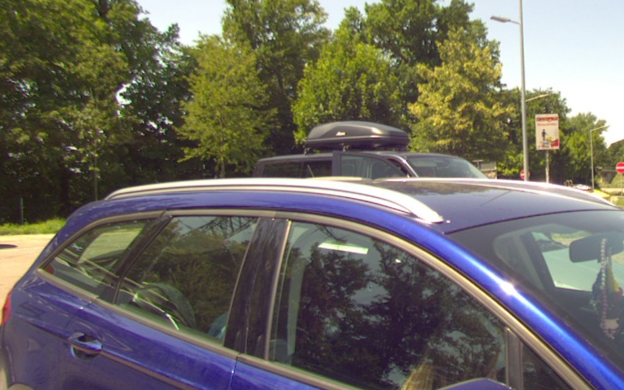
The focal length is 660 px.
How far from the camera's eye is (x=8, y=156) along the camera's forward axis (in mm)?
31872

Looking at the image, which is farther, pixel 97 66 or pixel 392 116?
pixel 392 116

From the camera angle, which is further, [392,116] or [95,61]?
[392,116]

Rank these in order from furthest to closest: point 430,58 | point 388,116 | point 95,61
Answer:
1. point 430,58
2. point 388,116
3. point 95,61

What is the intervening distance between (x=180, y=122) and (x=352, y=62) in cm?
1040

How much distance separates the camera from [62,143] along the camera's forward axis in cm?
3192

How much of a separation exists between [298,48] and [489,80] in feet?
99.0

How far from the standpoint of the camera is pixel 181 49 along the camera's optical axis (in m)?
50.1

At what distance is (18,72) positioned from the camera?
27.1 metres

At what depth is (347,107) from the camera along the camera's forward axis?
34482 millimetres

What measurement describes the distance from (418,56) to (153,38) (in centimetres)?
3311

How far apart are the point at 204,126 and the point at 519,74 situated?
53.6 ft

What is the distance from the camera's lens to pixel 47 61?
3079cm

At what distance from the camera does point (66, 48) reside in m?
30.1

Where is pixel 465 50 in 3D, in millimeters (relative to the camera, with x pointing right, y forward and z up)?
(5810, 24090, 5304)

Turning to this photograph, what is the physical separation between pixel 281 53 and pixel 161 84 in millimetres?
13395

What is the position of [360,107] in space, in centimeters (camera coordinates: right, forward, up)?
(264, 3471, 449)

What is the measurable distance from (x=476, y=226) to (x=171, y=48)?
4476 cm

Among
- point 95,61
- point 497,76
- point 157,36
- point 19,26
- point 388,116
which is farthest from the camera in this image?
point 157,36

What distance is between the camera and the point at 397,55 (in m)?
71.8

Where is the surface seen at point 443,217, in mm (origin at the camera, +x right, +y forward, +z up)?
(520, 2537, -88)

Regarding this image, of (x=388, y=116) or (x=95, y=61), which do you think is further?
(x=388, y=116)

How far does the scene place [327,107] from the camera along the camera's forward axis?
117 feet
